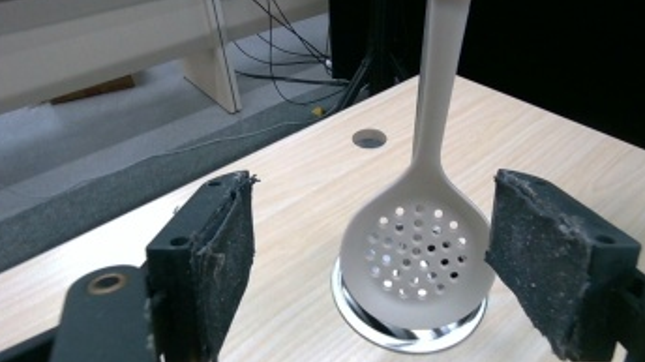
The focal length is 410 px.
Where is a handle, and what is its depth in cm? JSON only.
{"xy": [450, 27], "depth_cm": 17.7}
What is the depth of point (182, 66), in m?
1.908
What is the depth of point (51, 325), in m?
0.365
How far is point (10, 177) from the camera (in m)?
1.437
